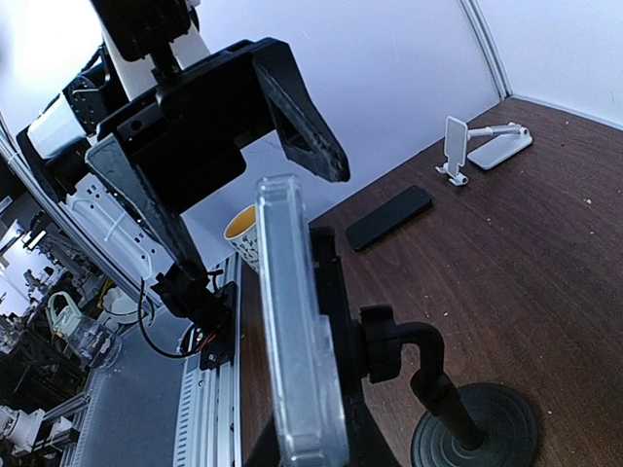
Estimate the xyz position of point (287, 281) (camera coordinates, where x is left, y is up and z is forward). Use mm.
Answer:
(6, -10, 64)

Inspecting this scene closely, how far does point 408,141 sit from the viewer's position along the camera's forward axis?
2.226 ft

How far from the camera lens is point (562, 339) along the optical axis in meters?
0.236

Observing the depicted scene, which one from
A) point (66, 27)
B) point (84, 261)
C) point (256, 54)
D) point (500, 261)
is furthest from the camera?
point (84, 261)

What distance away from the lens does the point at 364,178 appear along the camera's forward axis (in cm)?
70.3

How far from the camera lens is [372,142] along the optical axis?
67.0 centimetres

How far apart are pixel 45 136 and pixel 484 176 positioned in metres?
0.620

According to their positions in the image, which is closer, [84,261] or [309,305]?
[309,305]

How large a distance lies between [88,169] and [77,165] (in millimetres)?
19

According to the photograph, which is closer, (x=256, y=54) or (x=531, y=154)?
(x=256, y=54)

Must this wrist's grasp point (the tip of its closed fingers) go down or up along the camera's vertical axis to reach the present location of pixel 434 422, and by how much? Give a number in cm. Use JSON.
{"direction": "down", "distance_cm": 11.5}

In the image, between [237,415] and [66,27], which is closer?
[237,415]

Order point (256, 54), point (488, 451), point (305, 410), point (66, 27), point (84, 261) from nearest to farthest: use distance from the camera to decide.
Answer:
point (305, 410) → point (256, 54) → point (488, 451) → point (66, 27) → point (84, 261)

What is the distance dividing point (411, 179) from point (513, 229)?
247mm

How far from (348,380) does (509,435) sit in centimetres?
22.2

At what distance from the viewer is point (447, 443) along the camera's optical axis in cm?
22.6

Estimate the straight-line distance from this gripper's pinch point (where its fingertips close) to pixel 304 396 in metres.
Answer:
0.044

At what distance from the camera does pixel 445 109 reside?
0.656 metres

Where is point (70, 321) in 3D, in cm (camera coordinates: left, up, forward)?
(59.6, -21.8, 62.8)

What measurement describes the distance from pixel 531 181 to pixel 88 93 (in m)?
0.530

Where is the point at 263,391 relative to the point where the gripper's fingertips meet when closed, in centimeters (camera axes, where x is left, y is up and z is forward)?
(7.1, -15.5, 30.3)

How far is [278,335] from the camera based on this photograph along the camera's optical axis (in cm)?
6.0

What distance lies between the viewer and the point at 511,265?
332mm

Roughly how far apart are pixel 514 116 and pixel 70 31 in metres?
0.897

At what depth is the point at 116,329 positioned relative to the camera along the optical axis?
0.760m

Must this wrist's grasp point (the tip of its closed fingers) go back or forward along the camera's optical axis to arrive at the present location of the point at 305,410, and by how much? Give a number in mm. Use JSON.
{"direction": "back", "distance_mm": 37}

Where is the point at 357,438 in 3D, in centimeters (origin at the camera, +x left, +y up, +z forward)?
(-1.0, -4.8, 6.7)
